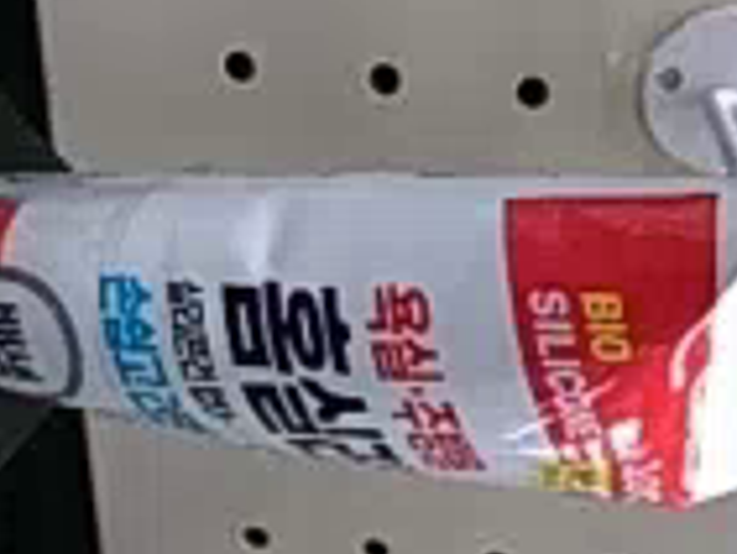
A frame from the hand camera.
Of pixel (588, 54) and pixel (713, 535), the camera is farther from pixel (713, 535).
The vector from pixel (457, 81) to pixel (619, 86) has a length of 0.03 m.
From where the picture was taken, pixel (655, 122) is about 0.21 m away.
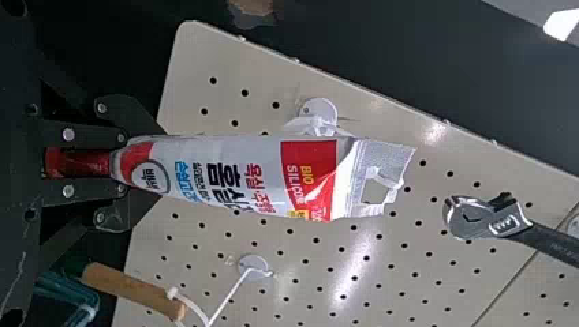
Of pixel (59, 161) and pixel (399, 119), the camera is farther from pixel (399, 119).
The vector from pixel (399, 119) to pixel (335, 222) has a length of 0.12 m.
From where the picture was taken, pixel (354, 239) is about 0.30 m away.
